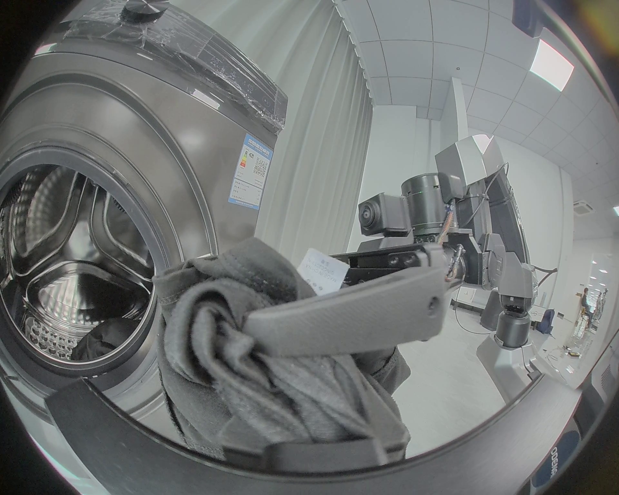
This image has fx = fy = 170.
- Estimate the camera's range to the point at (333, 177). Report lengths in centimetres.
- Roughly 149.9 cm
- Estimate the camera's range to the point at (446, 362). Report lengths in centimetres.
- Roughly 72.7 cm
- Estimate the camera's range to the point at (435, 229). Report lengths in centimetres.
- Roughly 13.5 cm
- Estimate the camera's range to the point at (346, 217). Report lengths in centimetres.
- Roughly 211.3 cm
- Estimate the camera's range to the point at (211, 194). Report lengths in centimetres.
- Roughly 19.8 cm
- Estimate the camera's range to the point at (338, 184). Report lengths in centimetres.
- Roughly 162.7 cm
